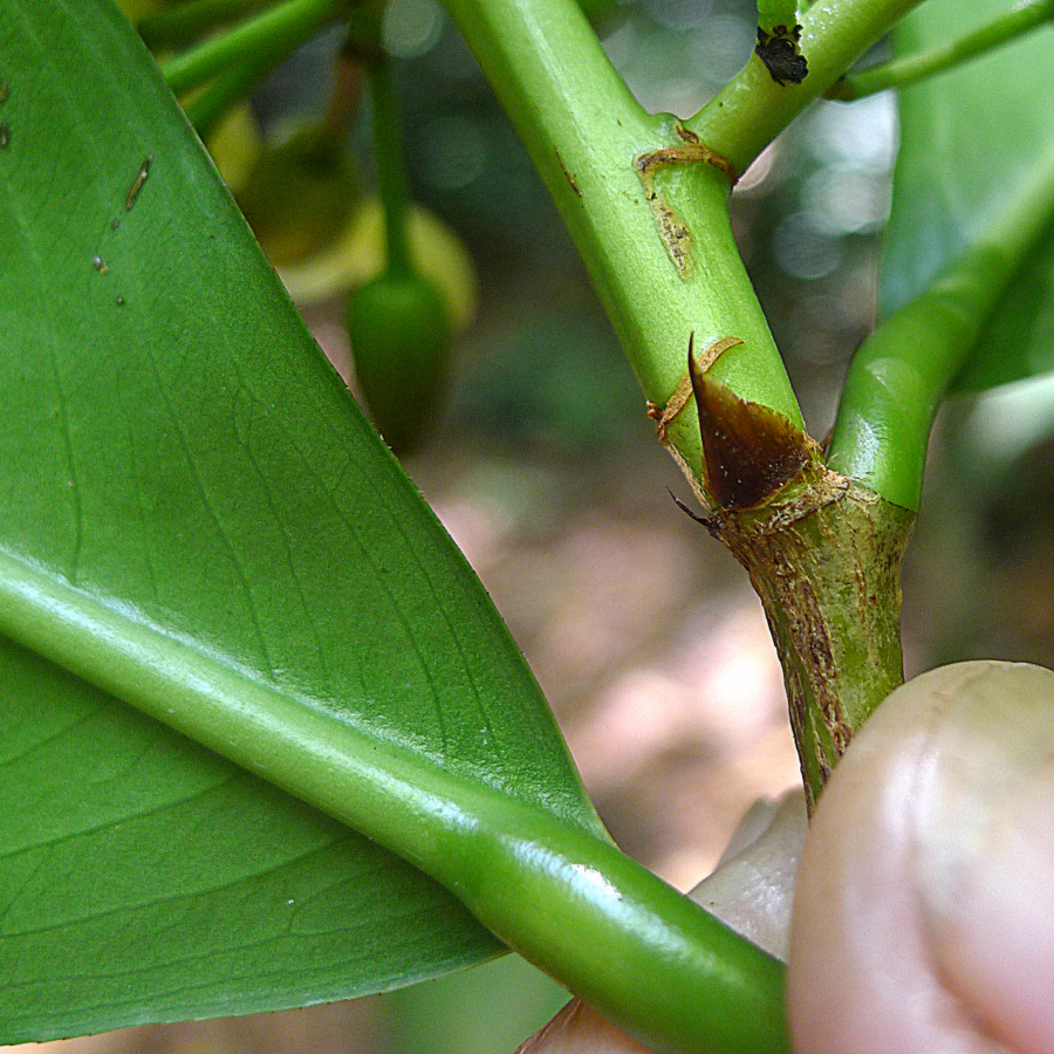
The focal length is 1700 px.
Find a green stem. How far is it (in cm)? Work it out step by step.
Pixel: (389, 165)
Edges: (380, 56), (401, 273)
Size in the image = sqrt((401 - 380)**2 + (273 - 56)**2) = 218 px
Physical size ~ 1.1 cm
Depth = focal length * physical size / size in the image = 1700 * 1.1 / 218 = 8.6 cm
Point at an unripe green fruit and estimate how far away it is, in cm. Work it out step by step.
Pixel: (401, 353)
Edges: (394, 271), (408, 452)
Size in the image = sqrt((408 - 394)**2 + (452 - 271)**2) = 182 px
Physical size ~ 1.1 cm
Depth = focal length * physical size / size in the image = 1700 * 1.1 / 182 = 10.3 cm
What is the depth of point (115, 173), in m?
0.057
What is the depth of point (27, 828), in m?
0.059
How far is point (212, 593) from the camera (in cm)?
5.8
